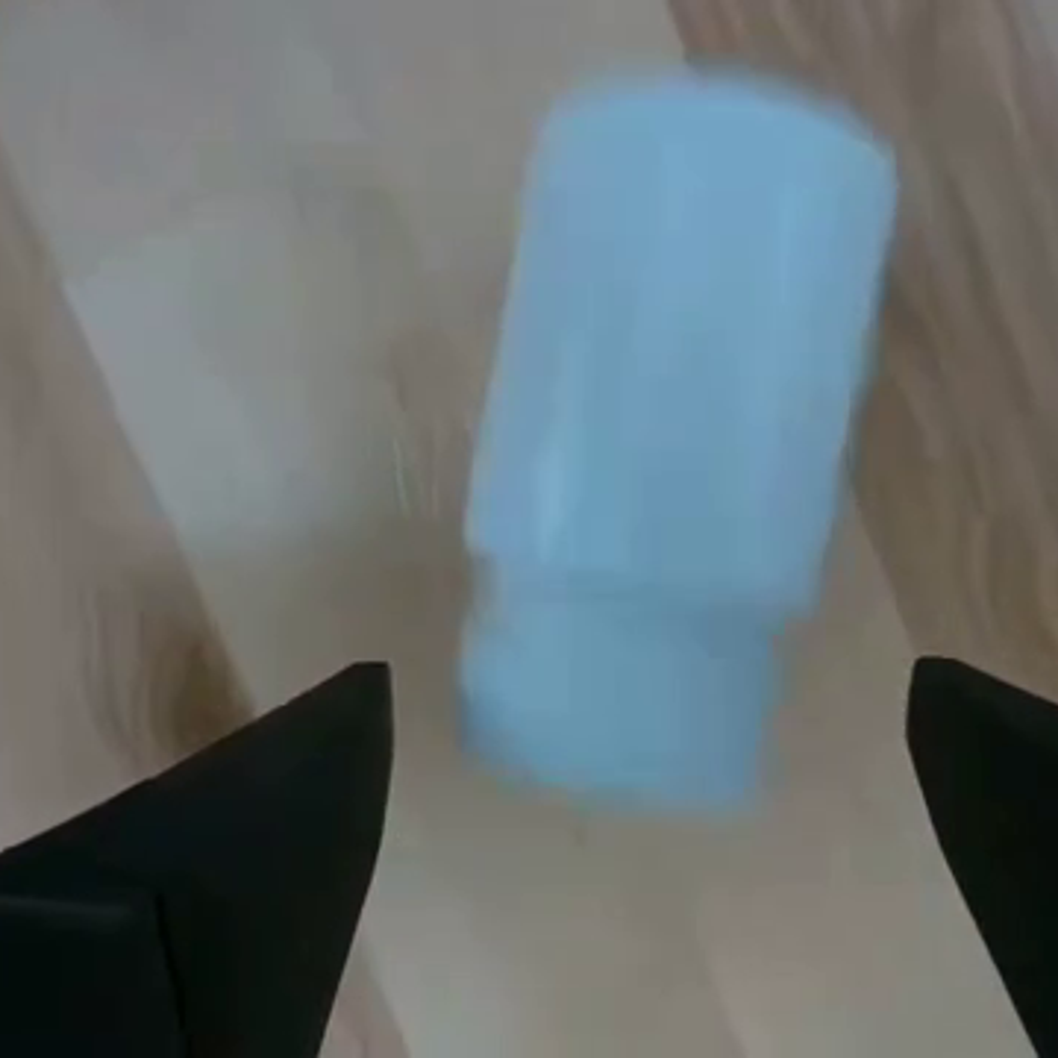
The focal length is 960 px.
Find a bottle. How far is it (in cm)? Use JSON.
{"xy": [706, 204], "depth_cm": 8.8}
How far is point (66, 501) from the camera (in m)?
0.126
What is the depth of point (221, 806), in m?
0.069
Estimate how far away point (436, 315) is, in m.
0.126
